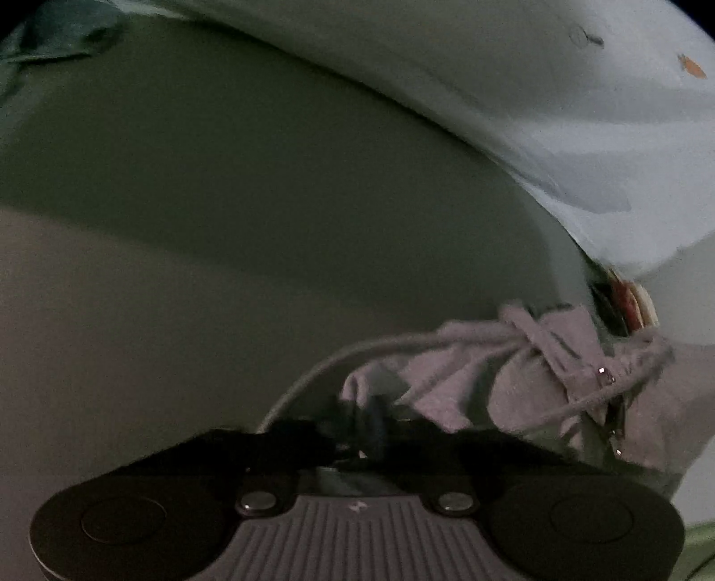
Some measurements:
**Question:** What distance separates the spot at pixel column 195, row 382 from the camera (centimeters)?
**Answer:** Approximately 18.3 centimetres

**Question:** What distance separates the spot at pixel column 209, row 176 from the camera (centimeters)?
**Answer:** Approximately 24.6 centimetres

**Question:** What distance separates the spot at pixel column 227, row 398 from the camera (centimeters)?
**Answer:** Approximately 18.9 centimetres

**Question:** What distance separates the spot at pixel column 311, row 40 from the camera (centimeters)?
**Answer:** Approximately 31.9 centimetres

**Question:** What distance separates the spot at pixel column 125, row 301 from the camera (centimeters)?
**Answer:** Approximately 17.7 centimetres

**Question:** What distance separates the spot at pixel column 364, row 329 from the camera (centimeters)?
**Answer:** Approximately 25.9 centimetres

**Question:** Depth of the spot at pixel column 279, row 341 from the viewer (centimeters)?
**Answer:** Approximately 22.2 centimetres

